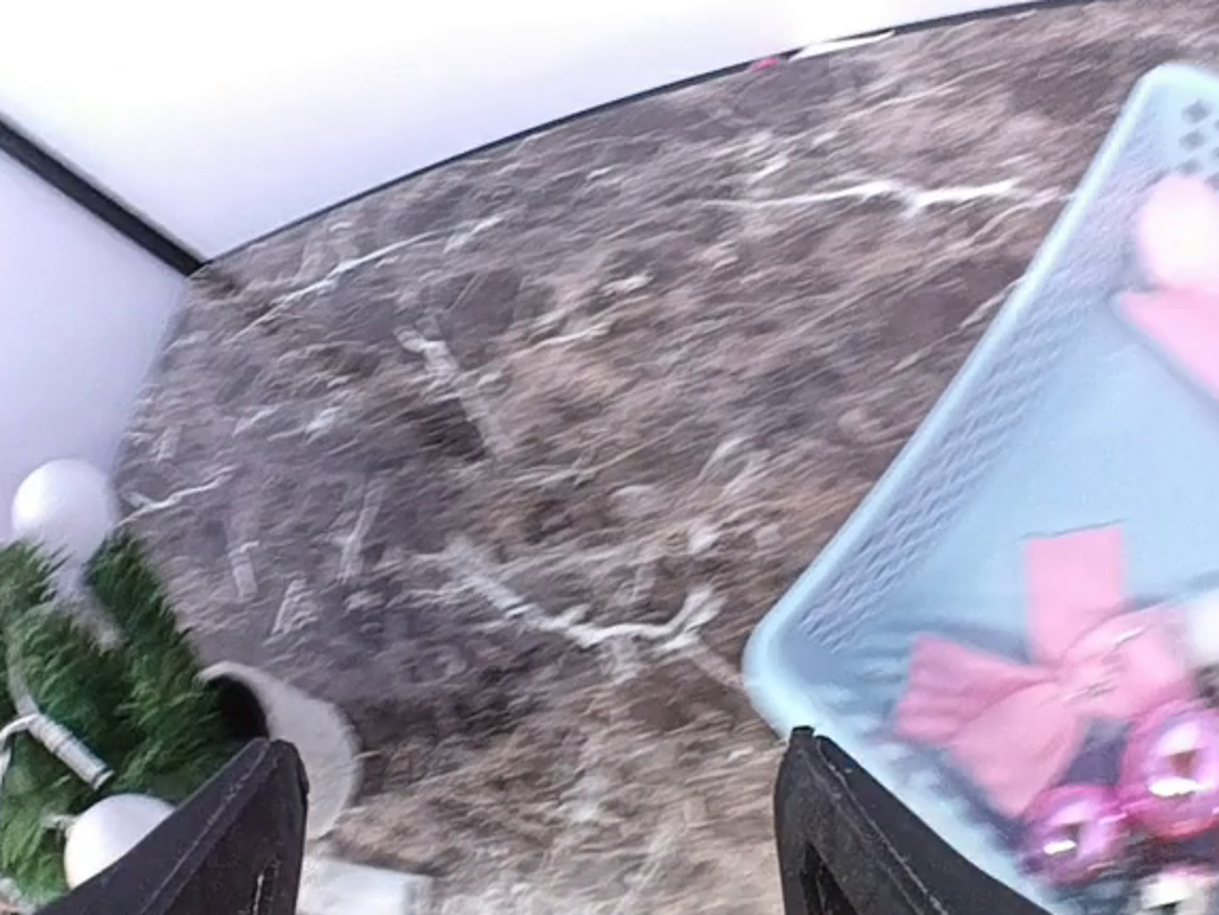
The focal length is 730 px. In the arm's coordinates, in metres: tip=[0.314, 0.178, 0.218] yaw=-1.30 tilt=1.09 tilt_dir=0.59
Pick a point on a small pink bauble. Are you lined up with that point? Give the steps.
Small pink bauble: at (1075, 837)
Spot straight below the gripper: (822, 786)
Gap right in the picture ≈ 0.093 m
Gap up in the picture ≈ -0.036 m
Picture right, in the arm's axes = (cos(yaw), sin(yaw)) = (cos(-1.30), sin(-1.30)) = (0.267, -0.964)
Picture up, in the arm's axes = (-sin(yaw), cos(yaw)) = (0.964, 0.267)
Move = gap right × picture right + gap up × picture up = 0.093 × (0.267, -0.964) + (-0.036) × (0.964, 0.267) = (-0.010, -0.099) m
New position = tip + move = (0.314, 0.178) + (-0.010, -0.099) = (0.304, 0.079) m
Distance to move = √((-0.010)² + (-0.099)²) = 0.100 m
Lined up (within 0.02 m)? 0.100 ≥ 0.02, so no
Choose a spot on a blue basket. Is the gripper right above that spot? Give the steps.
Blue basket: at (1064, 429)
Spot straight below the gripper: (822, 786)
Gap right in the picture ≈ 0.128 m
Gap up in the picture ≈ 0.117 m
Picture right, in the arm's axes = (cos(yaw), sin(yaw)) = (cos(-1.30), sin(-1.30)) = (0.267, -0.964)
Picture up, in the arm's axes = (-sin(yaw), cos(yaw)) = (0.964, 0.267)
Move = gap right × picture right + gap up × picture up = 0.128 × (0.267, -0.964) + 0.117 × (0.964, 0.267) = (0.147, -0.092) m
New position = tip + move = (0.314, 0.178) + (0.147, -0.092) = (0.461, 0.086) m
Distance to move = √(0.147² + (-0.092)²) = 0.173 m
Lined up (within 0.02 m)? 0.173 ≥ 0.02, so no
